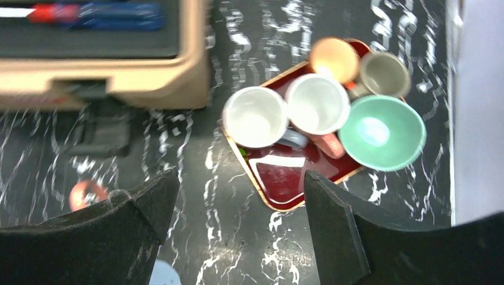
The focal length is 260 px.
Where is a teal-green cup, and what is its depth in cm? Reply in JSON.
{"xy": [382, 133], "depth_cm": 35.6}
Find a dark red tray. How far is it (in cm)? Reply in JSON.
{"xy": [275, 164], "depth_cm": 36.4}
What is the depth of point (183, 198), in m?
0.36
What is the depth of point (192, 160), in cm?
36.8
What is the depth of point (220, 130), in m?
0.37
